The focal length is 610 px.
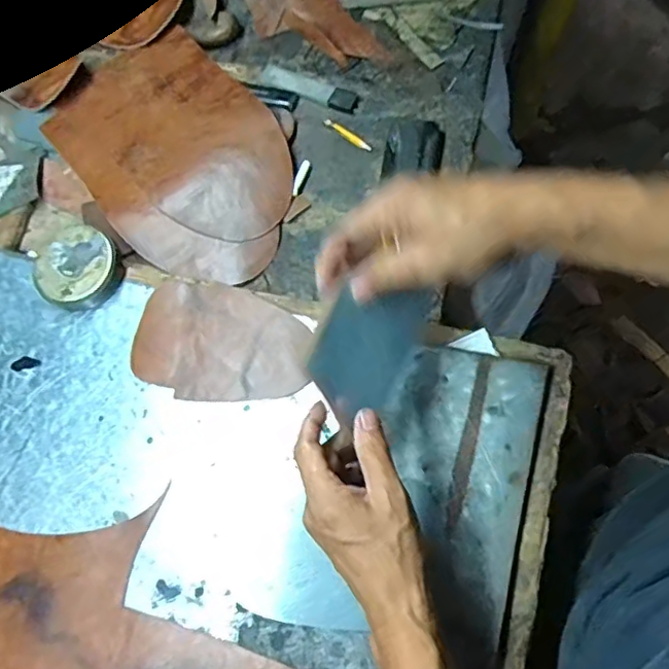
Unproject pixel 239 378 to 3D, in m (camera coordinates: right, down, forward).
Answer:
(-0.081, 0.037, 0.517)

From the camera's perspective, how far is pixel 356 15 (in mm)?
709

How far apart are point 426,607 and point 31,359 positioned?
1.331 ft

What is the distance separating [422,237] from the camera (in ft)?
1.192

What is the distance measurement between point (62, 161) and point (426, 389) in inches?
17.95

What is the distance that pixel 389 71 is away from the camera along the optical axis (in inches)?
25.91

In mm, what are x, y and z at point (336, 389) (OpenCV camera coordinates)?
(1, 39, 429)

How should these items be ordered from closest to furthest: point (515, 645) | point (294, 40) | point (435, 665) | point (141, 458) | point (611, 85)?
point (435, 665) → point (515, 645) → point (141, 458) → point (294, 40) → point (611, 85)

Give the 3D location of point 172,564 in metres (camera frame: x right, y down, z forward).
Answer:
(-0.127, 0.180, 0.474)

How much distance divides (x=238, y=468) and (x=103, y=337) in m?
0.178

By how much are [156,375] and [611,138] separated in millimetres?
1538

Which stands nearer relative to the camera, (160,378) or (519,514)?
(519,514)

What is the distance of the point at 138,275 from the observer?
1.859 ft

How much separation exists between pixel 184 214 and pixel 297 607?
36.6 cm

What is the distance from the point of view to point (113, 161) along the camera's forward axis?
620 millimetres

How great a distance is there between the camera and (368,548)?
0.370 m

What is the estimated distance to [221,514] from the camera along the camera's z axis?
482mm

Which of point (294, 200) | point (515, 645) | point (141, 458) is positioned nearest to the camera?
point (515, 645)

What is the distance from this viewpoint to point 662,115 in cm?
157.1

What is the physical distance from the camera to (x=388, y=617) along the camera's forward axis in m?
0.358

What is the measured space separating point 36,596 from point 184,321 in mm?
247

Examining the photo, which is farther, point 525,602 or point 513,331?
point 513,331

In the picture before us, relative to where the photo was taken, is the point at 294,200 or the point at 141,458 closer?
the point at 141,458
